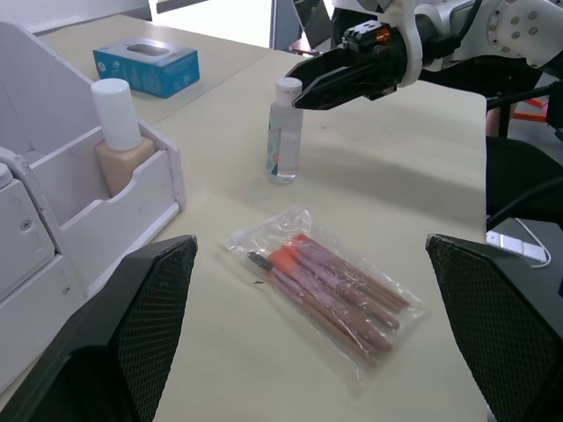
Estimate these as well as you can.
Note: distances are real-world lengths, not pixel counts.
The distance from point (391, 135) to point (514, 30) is 6.9 inches.
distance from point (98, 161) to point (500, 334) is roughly 10.0 inches
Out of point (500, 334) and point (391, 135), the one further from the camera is point (391, 135).
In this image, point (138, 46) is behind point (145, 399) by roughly 17.0 inches.
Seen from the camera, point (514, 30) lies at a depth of 11.5 inches.
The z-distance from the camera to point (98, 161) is 9.6 inches.
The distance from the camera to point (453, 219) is 13.0 inches.
